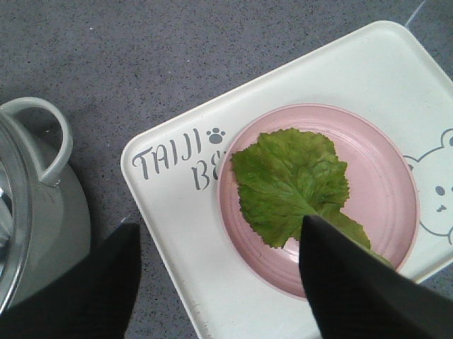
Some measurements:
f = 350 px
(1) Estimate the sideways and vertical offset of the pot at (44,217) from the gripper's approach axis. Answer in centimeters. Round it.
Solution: 12 centimeters to the left; 6 centimeters down
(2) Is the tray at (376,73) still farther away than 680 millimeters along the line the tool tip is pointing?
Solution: no
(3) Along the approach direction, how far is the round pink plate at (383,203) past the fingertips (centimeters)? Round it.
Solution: 22 centimeters
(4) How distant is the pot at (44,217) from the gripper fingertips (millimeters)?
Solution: 182 millimeters
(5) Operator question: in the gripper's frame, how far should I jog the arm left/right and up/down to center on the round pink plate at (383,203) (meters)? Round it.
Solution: 0.18 meters to the right; 0.11 meters down
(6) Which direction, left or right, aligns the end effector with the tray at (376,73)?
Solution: right
